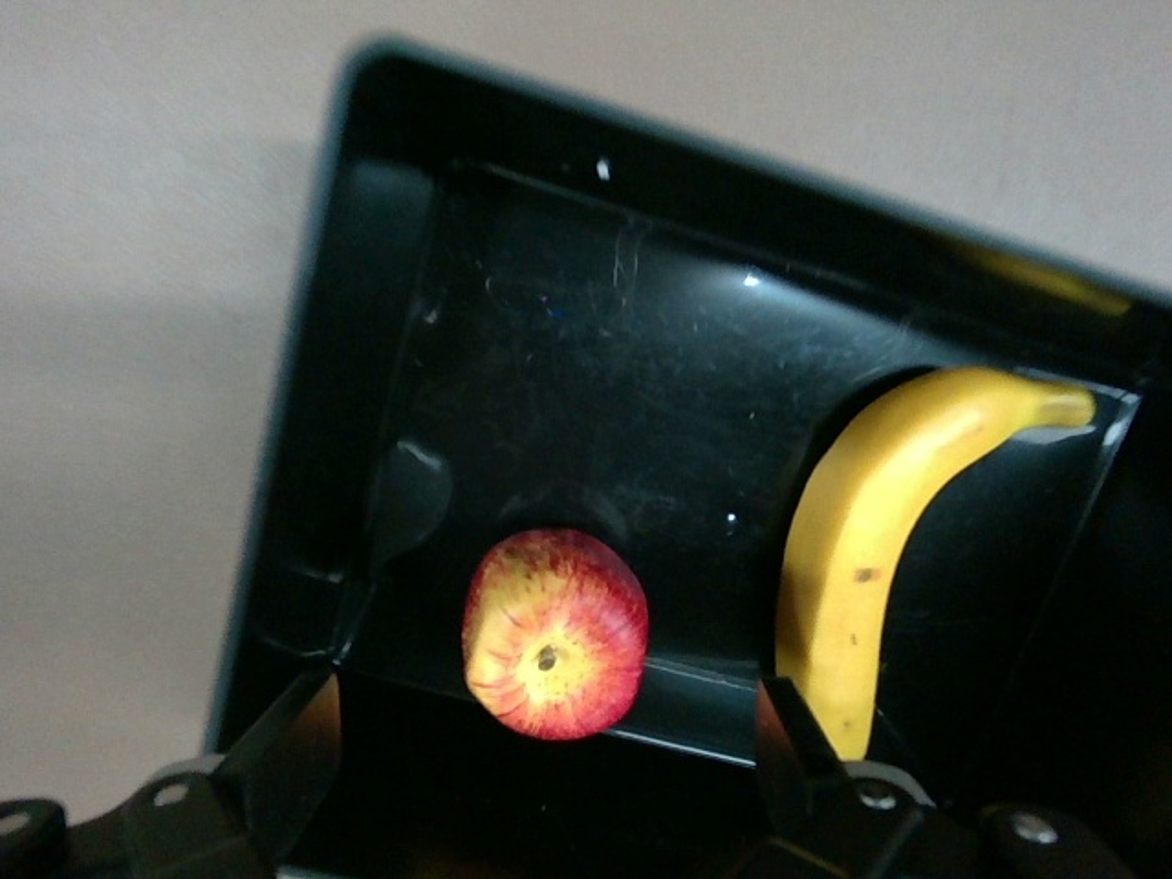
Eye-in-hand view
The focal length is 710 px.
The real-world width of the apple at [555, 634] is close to 6.5 centimetres.
